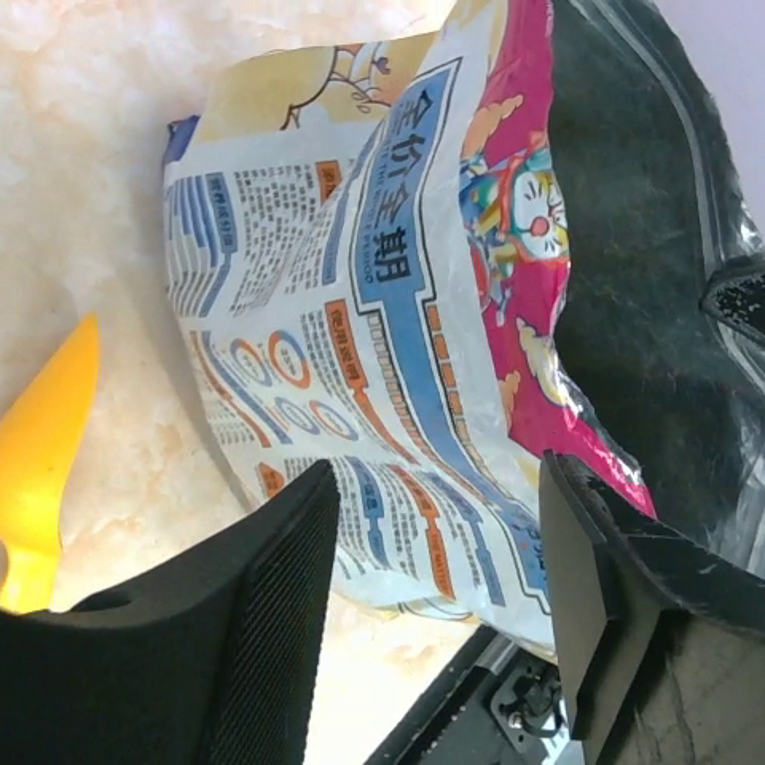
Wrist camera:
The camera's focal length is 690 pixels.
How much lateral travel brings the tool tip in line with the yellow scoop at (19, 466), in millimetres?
left by 195 mm
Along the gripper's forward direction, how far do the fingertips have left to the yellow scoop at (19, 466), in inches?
3.6 in
